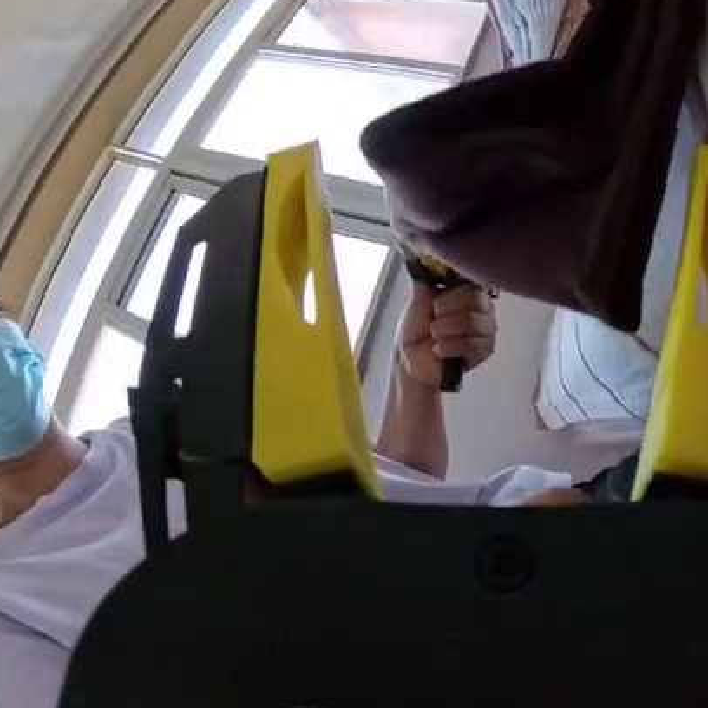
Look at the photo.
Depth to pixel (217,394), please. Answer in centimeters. Roughly 8 cm.
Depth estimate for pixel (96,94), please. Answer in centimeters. About 217 cm.
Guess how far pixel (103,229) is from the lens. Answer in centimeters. I'd say 233 cm.
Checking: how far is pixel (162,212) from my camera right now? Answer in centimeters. The depth is 231 cm.
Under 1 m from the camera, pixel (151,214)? No
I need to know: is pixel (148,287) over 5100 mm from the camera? No
